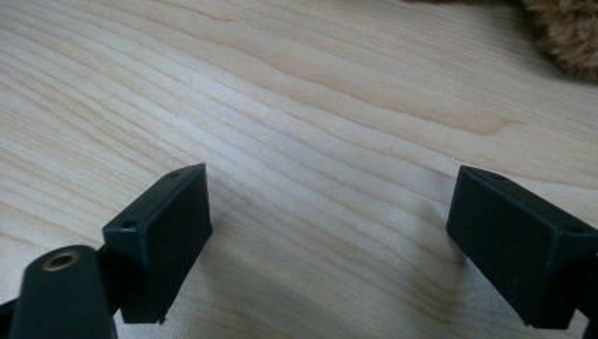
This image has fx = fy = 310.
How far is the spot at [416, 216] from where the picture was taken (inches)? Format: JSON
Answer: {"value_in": 4.3}
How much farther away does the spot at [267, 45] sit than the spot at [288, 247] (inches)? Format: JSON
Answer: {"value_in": 1.6}
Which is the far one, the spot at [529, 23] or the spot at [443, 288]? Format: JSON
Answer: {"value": "spot at [529, 23]"}
